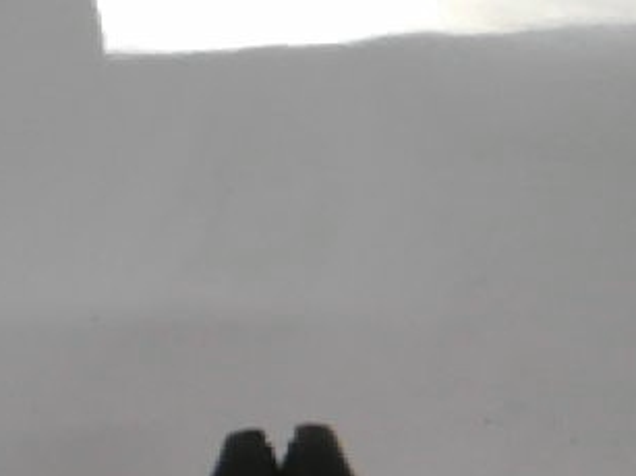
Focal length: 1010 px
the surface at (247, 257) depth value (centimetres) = 18
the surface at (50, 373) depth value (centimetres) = 18
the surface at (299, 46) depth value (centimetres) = 19
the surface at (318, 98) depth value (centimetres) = 19
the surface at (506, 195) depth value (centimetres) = 19
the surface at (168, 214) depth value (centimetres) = 18
